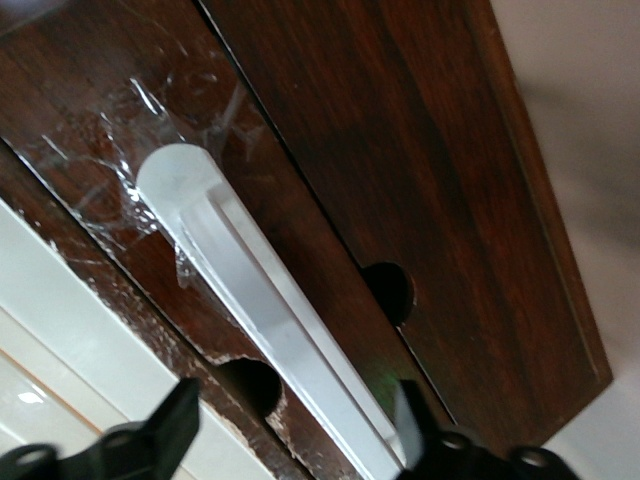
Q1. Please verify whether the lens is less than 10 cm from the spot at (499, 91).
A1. no

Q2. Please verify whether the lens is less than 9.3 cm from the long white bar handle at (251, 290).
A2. no

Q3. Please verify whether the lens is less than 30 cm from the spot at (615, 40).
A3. yes

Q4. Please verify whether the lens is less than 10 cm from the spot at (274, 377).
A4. no

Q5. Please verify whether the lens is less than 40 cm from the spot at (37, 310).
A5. yes

